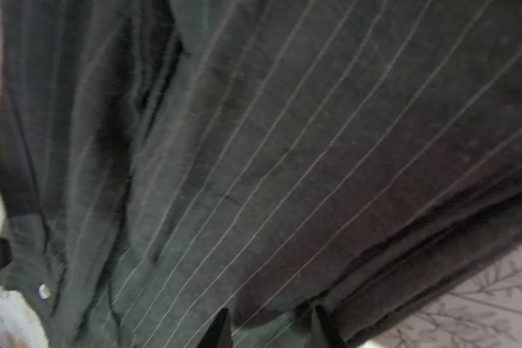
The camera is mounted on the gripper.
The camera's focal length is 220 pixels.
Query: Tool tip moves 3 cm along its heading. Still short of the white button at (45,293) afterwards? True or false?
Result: true
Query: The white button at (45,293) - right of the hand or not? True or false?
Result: false
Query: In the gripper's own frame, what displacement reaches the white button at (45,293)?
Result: left by 18.2 cm; down by 6.1 cm; forward by 6.9 cm
